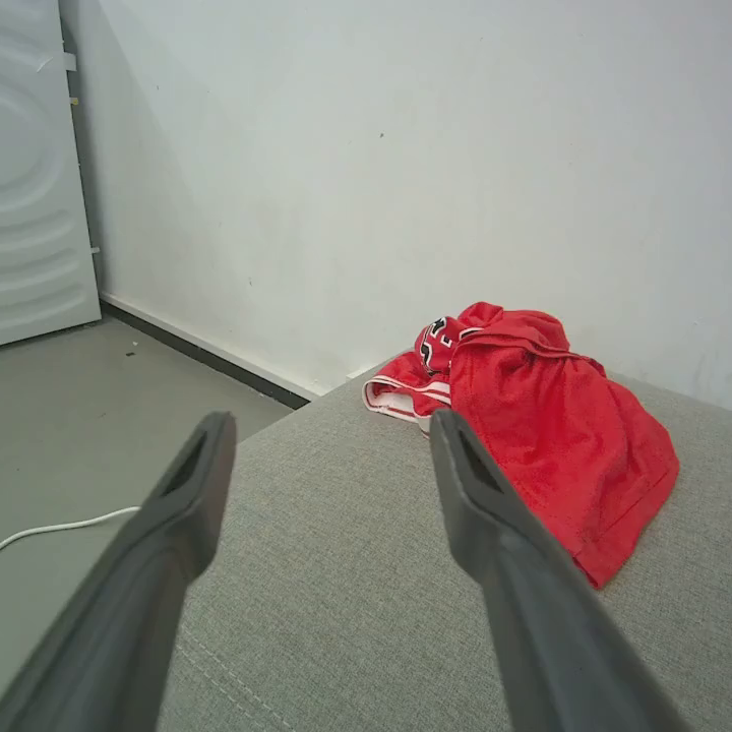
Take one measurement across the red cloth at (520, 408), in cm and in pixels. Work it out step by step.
Physical size ≈ 21.7 cm
Edges: (422, 331), (654, 514)
Size in pixels = √((654 - 422)² + (514 - 331)²) = 295 px
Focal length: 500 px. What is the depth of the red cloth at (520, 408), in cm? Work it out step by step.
Distance = focal length · physical size / size in pixels = 500 · 21.7 / 295 = 36.8 cm
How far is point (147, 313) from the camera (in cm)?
143.7
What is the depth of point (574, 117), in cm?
61.6
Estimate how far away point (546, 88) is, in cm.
62.5
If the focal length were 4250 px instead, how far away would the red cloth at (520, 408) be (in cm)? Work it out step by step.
Distance = focal length · physical size / size in pixels = 4250 · 21.7 / 295 = 312.6 cm
